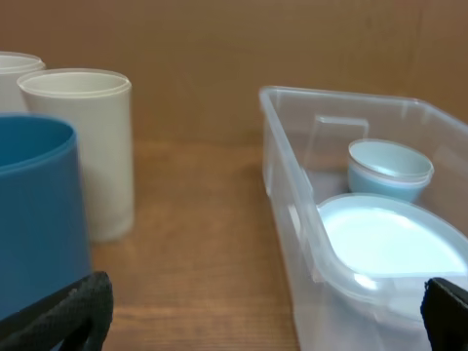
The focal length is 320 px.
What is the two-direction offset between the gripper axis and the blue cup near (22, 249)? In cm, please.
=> 15.0 left; 5.1 down
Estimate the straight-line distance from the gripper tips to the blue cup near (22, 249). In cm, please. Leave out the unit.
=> 17.8
